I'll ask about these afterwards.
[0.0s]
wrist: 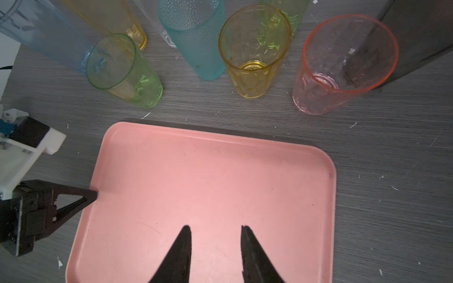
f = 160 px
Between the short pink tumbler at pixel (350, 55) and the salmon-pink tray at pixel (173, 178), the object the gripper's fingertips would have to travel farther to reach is the short pink tumbler.
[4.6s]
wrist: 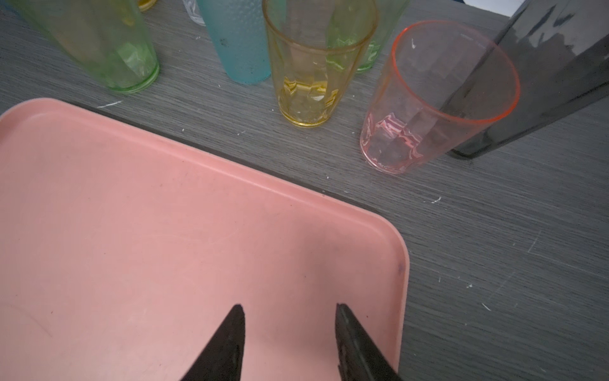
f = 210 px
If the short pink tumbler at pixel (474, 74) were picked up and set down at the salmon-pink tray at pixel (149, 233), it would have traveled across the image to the left.
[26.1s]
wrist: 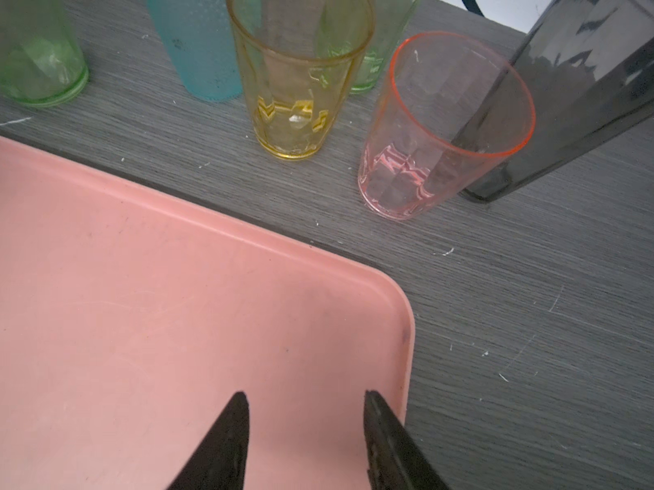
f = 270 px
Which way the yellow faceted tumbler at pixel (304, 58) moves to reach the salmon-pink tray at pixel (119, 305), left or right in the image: left.
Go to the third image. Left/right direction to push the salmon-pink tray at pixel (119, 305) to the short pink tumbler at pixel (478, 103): right.
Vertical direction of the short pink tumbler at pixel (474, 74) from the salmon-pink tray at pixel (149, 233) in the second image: up
